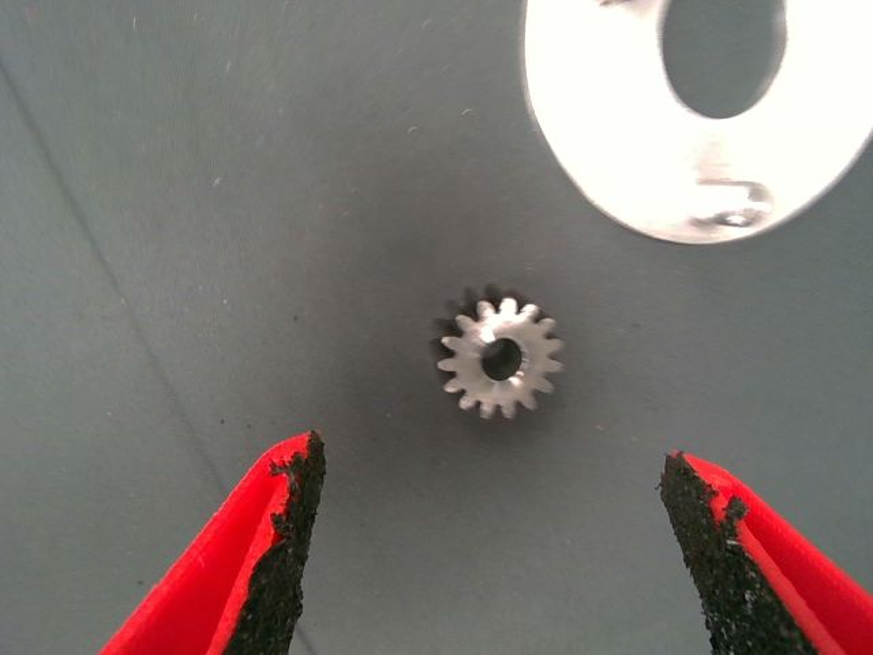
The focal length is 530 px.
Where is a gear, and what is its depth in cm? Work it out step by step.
Location: (510, 330)
Endpoints: (479, 404), (525, 305)
Size in pixels = sqrt((525 - 479)^2 + (404 - 305)^2) = 109 px
Physical size ≈ 3.6 cm
Distance from the camera = focal length * physical size / size in pixels = 530 * 3.6 / 109 = 17.5 cm
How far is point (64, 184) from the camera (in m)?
0.161
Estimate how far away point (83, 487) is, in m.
0.187
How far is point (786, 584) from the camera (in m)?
0.067
